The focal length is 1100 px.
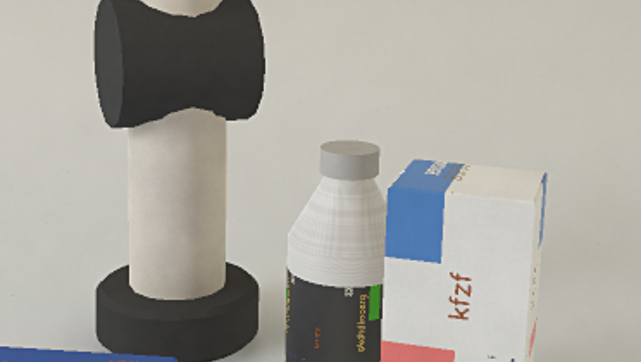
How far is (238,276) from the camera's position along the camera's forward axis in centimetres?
71.2

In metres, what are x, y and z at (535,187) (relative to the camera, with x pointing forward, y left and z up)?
(0.342, -0.067, -0.002)

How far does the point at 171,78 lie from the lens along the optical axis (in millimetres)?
623

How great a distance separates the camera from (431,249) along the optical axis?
0.340 meters

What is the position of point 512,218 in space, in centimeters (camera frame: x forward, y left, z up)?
(33.0, -5.8, -1.1)

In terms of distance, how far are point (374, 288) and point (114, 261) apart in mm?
341

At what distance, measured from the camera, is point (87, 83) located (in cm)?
147.9

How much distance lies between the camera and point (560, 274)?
2.708 ft

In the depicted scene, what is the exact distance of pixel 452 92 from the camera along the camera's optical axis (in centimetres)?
149.1

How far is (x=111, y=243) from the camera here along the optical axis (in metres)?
0.871

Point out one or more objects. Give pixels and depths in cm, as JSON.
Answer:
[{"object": "bottle", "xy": [336, 307], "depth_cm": 54.5}]

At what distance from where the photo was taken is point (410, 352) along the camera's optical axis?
1.153 ft
